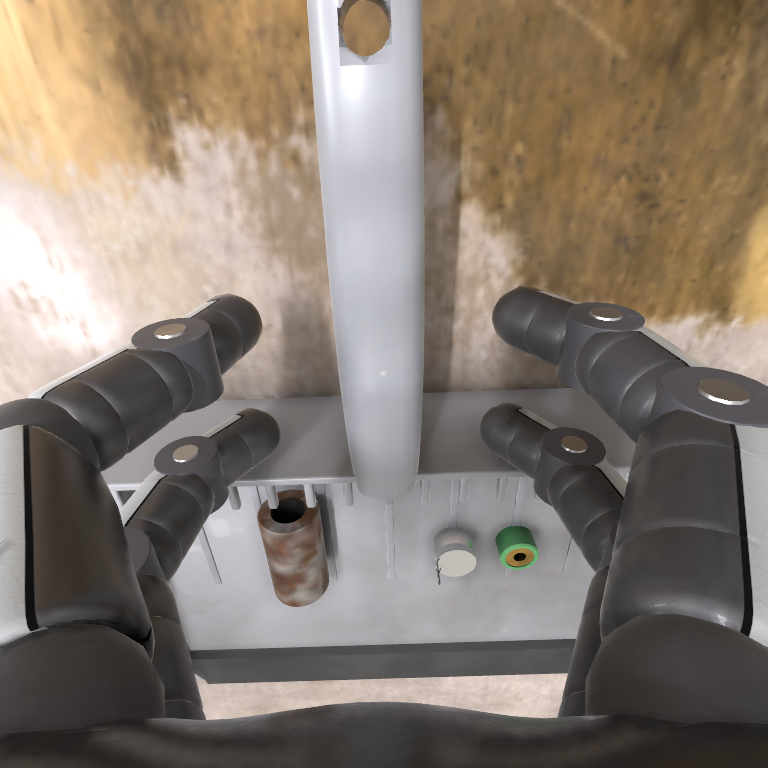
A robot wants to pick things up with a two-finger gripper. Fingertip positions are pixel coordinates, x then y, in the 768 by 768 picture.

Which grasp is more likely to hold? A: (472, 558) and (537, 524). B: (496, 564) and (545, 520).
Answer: B

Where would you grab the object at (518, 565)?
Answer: [[479, 580], [552, 494]]

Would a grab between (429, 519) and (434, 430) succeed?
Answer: No

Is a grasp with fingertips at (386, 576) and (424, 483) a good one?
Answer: No

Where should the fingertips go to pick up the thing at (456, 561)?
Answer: [[409, 551], [495, 539]]

